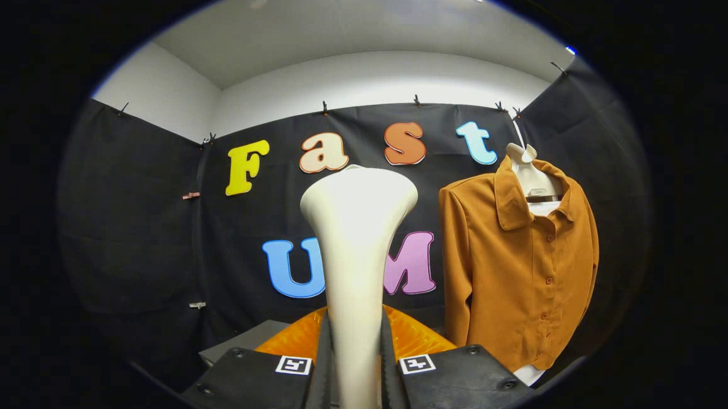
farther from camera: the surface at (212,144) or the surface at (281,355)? the surface at (212,144)
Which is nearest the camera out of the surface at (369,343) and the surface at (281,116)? the surface at (369,343)
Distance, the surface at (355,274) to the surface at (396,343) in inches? 2.0 inches
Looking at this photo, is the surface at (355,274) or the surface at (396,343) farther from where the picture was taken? the surface at (355,274)
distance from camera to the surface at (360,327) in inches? 3.8 inches
